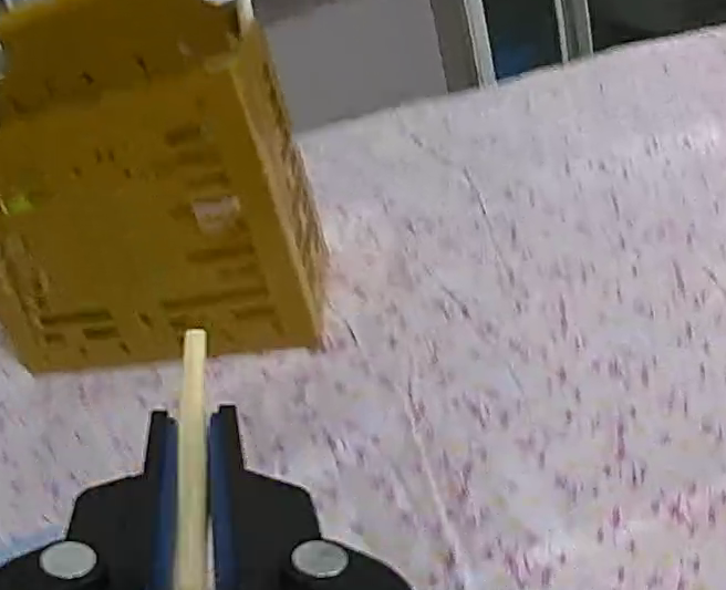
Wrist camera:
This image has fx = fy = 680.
40cm: is point 628,507 farther than that from the camera? True or false?

False.

is point 107,334 behind point 468,204 depth-wise
True or false?

False.

What's the range from the camera to point 479,355?

Point 479,355 is at a depth of 26.6cm.

From where this photo was taken, how far away is point 120,38?

The camera is separated from point 120,38 by 28.1cm.

How far is point 200,320 from where the picture was taken?

From the lens, point 200,320 is about 28.6cm away.

Depth reading at point 308,464?

The camera sees point 308,464 at a depth of 24.0cm.

Find the distance between point 308,464 and point 479,355.

The actual distance between point 308,464 and point 479,355 is close to 7.9cm.

